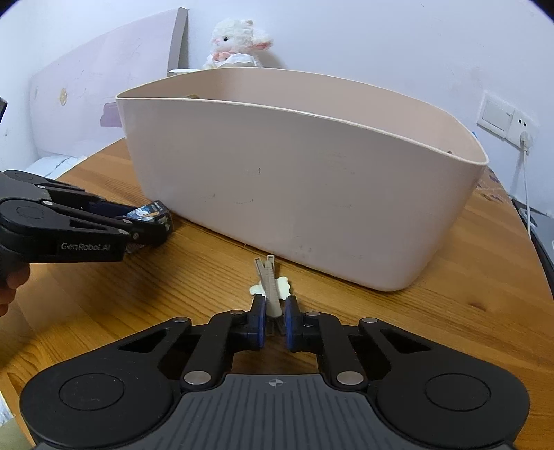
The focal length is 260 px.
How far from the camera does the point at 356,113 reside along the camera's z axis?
0.270 m

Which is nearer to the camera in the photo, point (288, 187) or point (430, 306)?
point (288, 187)

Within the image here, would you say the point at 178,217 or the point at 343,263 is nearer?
the point at 343,263

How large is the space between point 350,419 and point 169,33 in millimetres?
822

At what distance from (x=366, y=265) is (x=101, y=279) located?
0.672ft

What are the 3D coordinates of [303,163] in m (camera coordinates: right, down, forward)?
(0.013, -0.040, 0.127)

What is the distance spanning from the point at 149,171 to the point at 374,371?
0.214 meters

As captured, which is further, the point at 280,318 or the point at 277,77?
the point at 277,77

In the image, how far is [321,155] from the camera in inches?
4.71

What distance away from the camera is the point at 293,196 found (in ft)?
0.477

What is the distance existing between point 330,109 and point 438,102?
0.373m

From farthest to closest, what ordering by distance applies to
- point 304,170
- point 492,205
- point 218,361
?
point 492,205 → point 304,170 → point 218,361

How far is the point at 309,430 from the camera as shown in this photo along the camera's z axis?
0.135 feet

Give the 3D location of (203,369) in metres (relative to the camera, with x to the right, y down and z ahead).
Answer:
(-0.019, 0.033, 0.060)

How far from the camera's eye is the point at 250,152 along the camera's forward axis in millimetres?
136

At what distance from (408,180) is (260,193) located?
0.281 feet

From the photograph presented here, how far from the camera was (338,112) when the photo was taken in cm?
27.9

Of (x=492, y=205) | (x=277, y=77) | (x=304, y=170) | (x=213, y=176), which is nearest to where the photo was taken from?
(x=304, y=170)

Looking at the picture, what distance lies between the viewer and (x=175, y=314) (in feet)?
0.541

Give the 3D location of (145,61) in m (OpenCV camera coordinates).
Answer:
(-0.391, -0.541, 0.553)

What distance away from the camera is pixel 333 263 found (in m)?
0.174

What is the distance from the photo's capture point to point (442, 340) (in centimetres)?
15.6

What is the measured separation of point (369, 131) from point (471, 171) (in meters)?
0.056
